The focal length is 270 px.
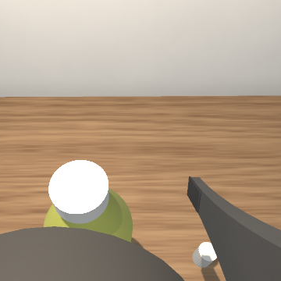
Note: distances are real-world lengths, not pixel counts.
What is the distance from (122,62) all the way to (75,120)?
109mm

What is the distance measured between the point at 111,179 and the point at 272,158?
8.65 inches

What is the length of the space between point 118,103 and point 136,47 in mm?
94

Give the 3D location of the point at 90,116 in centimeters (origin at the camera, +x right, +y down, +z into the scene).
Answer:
(-7.6, -3.6, 40.8)

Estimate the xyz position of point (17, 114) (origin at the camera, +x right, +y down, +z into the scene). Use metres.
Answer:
(-0.189, -0.040, 0.401)

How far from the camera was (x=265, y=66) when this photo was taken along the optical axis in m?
0.412

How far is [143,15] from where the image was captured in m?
0.332

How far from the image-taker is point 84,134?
0.387 meters

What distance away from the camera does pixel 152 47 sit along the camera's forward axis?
36.9cm

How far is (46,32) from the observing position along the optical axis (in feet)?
1.109

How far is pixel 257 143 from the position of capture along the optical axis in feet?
1.313

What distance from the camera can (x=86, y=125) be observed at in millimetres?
398

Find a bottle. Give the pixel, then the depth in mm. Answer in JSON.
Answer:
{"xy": [86, 201], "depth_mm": 129}

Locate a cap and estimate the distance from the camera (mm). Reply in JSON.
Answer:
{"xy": [204, 254], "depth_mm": 275}

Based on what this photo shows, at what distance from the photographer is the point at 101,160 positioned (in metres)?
0.364

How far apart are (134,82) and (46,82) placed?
0.135 metres
